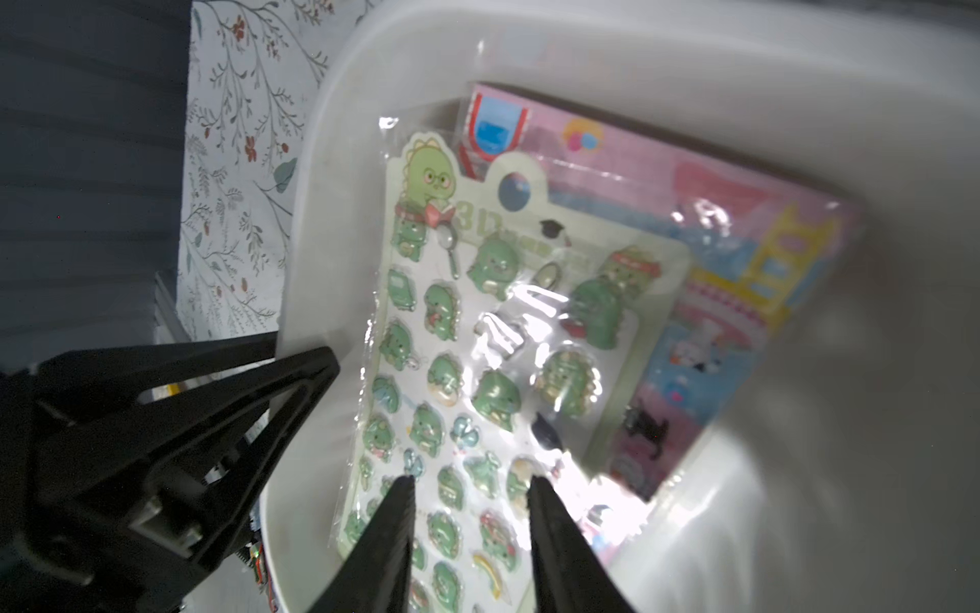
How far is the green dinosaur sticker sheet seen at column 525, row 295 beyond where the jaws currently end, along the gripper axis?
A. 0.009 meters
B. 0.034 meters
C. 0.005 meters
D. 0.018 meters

B. 0.034 meters

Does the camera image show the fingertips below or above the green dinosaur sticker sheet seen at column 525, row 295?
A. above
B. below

B. below

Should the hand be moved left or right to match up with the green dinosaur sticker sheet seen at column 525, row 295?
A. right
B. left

A. right

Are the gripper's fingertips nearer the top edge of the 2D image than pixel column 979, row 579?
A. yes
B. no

A. yes

